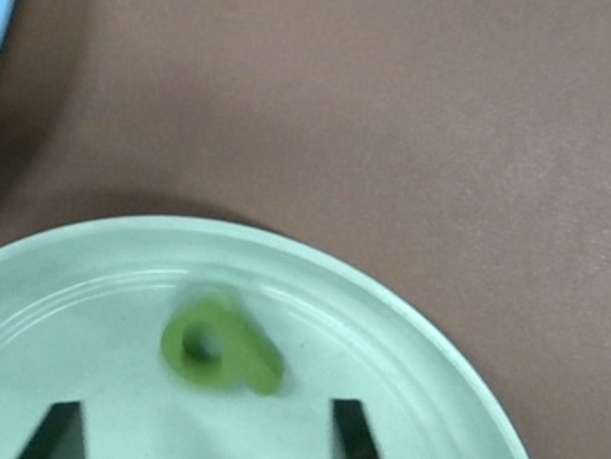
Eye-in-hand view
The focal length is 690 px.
### What is the two-direction offset between the gripper axis and the green plate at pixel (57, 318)?
42 millimetres left, 19 millimetres up

### After going 10 millimetres forward, am I still short of the small chunky green toy letter at pixel (209, 344)?
yes

### Forward distance along the tool axis, fingertips to the green plate?
approximately 26 millimetres

### To aim at the small chunky green toy letter at pixel (209, 344), must I shift up or down in what my camera sees?
up

